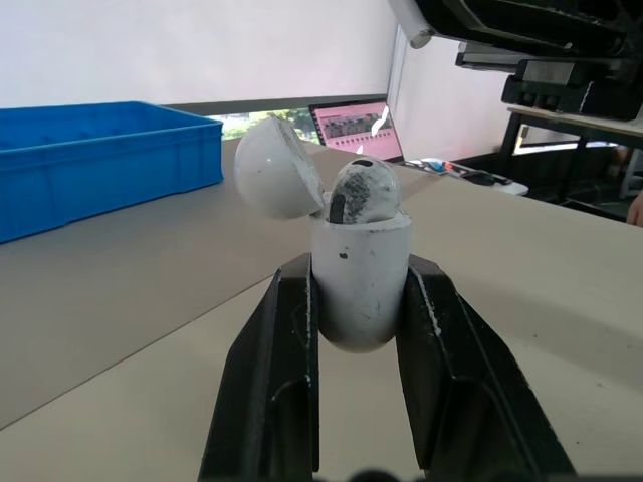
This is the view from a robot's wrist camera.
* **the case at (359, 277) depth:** 73 millimeters
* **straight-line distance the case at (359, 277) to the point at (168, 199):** 461 millimeters
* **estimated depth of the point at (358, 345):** 80 millimeters
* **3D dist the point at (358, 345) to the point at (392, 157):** 1196 millimeters
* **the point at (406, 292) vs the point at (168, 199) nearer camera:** the point at (406, 292)
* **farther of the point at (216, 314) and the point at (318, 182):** the point at (216, 314)
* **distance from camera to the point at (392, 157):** 1224 millimeters
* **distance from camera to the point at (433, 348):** 63 millimeters
